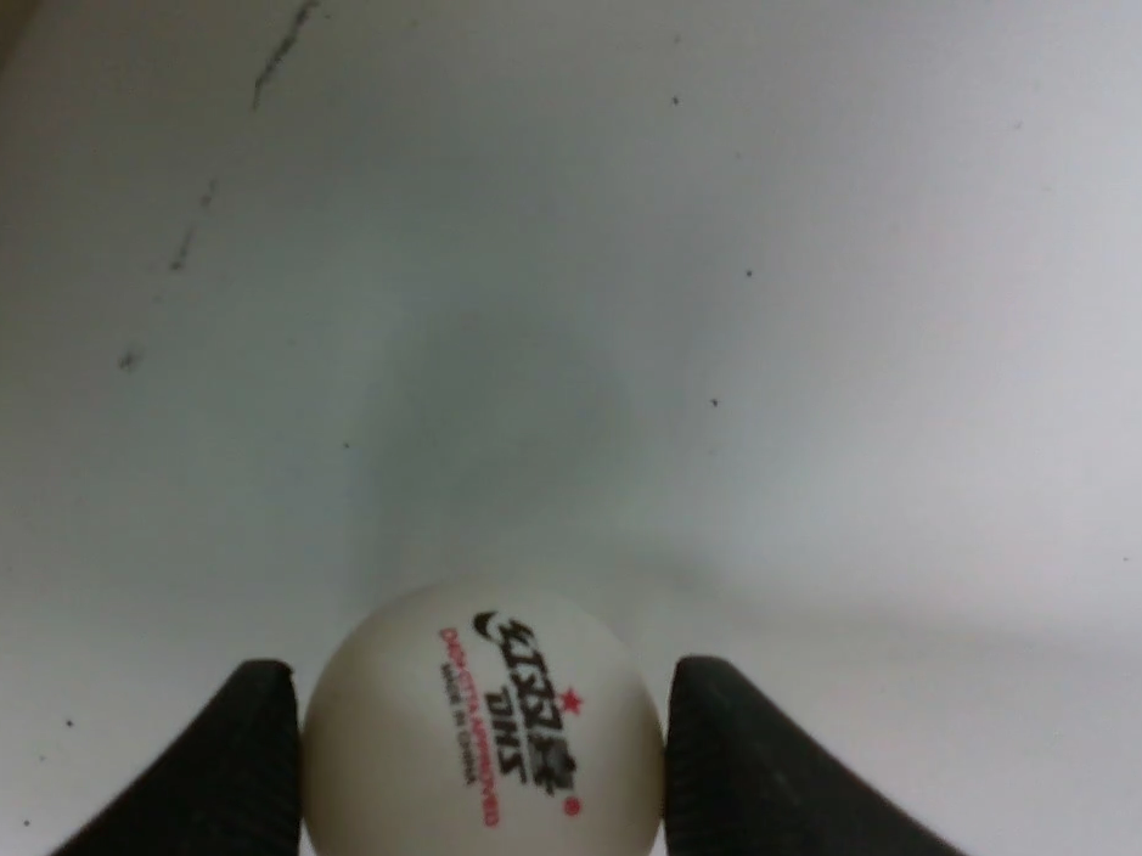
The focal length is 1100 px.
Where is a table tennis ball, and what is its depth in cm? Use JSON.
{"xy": [483, 745], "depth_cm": 10.4}
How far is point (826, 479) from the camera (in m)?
0.137
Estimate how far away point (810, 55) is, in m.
0.132
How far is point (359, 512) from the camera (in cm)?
13.8
